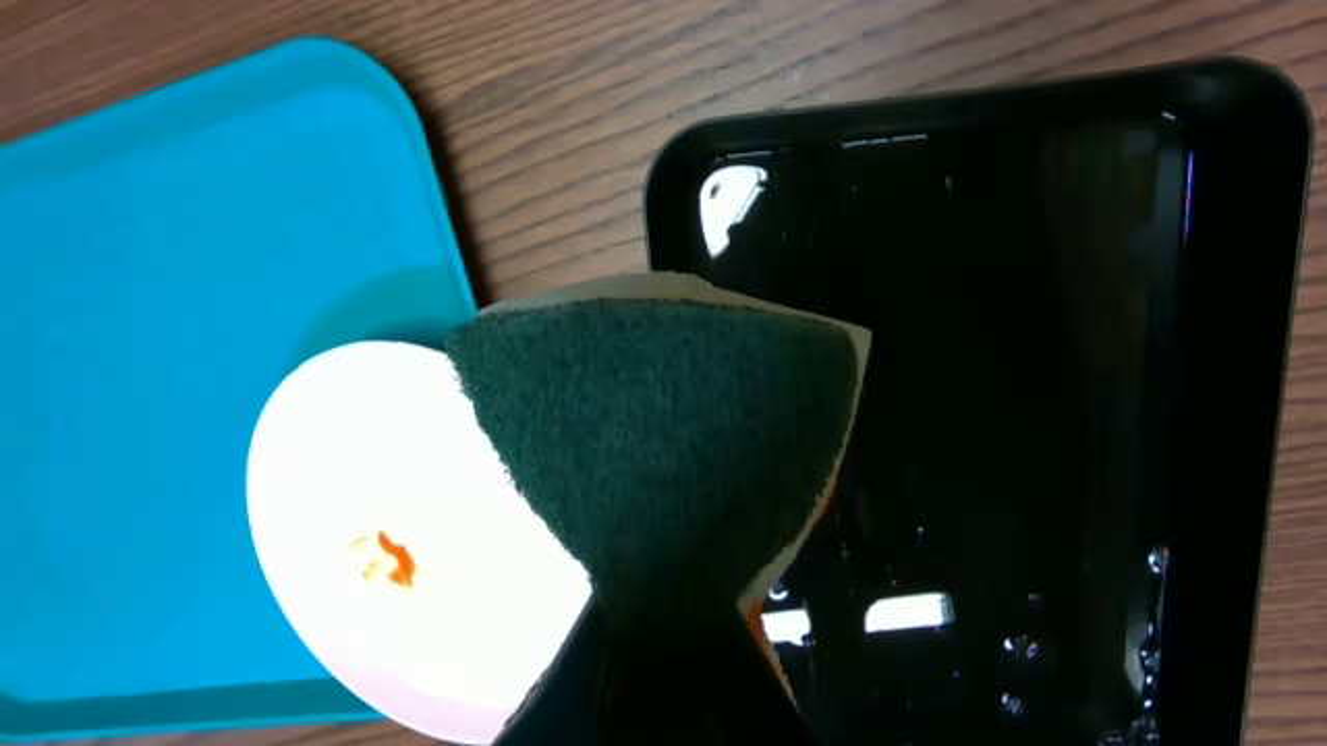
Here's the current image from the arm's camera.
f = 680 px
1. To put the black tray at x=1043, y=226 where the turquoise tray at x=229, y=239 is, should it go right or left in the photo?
left
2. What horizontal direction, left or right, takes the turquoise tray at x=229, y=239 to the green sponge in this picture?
right
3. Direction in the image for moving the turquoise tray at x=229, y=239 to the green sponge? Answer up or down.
down
